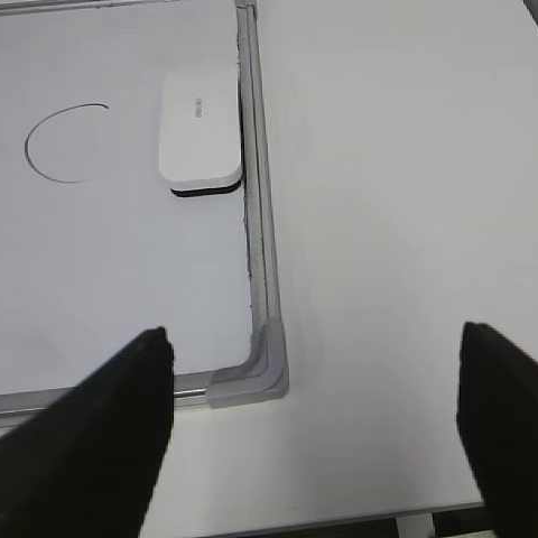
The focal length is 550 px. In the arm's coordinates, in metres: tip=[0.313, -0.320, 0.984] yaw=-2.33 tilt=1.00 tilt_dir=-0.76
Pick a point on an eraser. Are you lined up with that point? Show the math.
Eraser: at (200, 126)
Going straight down, the gripper lands at: (312, 506)
Error right in the picture ≈ -0.083 m
Error up in the picture ≈ 0.266 m
Picture right, in the arm's axes = (cos(yaw), sin(yaw)) = (cos(-2.33), sin(-2.33)) = (-0.688, -0.725)
Picture up, in the arm's axes = (-sin(yaw), cos(yaw)) = (0.725, -0.688)
Move = error right · picture right + error up · picture up = -0.083 · (-0.688, -0.725) + 0.266 · (0.725, -0.688) = (0.250, -0.123) m
Goal = tip + move = (0.313, -0.320) + (0.250, -0.123) = (0.563, -0.443) m
Length of the move = √(0.250² + (-0.123)²) = 0.279 m
Lined up (within 0.02 m)? 0.279 ≥ 0.02, so no
